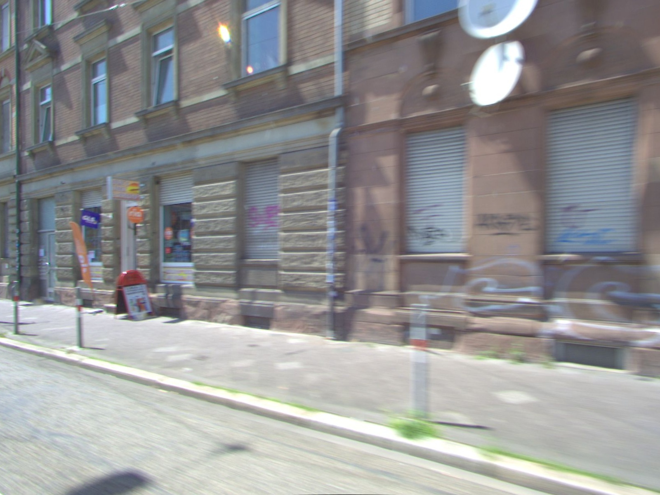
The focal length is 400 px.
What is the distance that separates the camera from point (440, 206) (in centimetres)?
643

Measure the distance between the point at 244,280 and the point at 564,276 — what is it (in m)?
5.86

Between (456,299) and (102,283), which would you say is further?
(102,283)

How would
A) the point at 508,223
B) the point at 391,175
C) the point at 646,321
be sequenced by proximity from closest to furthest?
the point at 646,321
the point at 508,223
the point at 391,175

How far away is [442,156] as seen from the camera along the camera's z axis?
6.45m

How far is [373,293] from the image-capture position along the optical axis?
6718 mm

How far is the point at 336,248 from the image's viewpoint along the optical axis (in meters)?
7.12

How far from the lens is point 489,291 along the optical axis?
18.9 ft

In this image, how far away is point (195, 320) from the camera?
9.05m

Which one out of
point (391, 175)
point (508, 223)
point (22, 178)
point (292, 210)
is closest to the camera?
point (508, 223)

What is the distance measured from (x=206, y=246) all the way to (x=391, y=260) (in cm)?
445

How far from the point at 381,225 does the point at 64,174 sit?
10.9 metres

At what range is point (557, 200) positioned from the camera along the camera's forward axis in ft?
18.1

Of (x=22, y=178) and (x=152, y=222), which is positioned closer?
(x=152, y=222)

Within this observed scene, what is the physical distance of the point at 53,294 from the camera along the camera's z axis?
1341 cm

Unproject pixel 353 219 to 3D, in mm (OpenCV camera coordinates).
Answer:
(419, -469, 7000)

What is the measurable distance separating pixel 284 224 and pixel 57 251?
903 centimetres

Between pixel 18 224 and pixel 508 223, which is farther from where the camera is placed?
pixel 18 224

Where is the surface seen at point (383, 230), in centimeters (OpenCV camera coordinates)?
(90, -27, 668)

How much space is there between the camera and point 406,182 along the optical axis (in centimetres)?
666

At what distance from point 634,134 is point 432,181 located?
2677 millimetres

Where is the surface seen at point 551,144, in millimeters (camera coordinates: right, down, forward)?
(3090, -1372, 5572)

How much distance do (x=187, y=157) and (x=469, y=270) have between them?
6853mm
